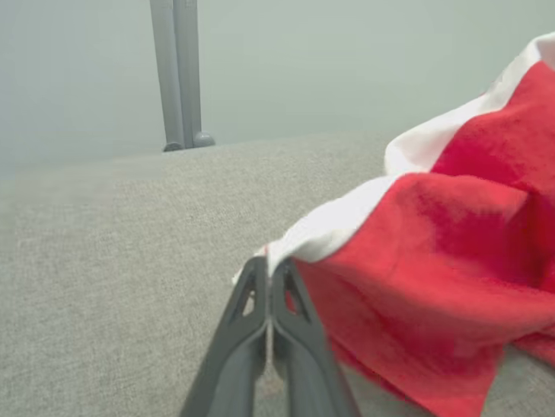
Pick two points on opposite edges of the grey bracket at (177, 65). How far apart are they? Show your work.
Physical span ≈ 6.7 cm
Endpoints: (157, 68), (197, 64)
Span in the image = √((197 - 157)² + (68 - 64)²) = 40 px
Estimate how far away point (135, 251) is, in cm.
23.8
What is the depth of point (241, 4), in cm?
59.0
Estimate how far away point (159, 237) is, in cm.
25.1
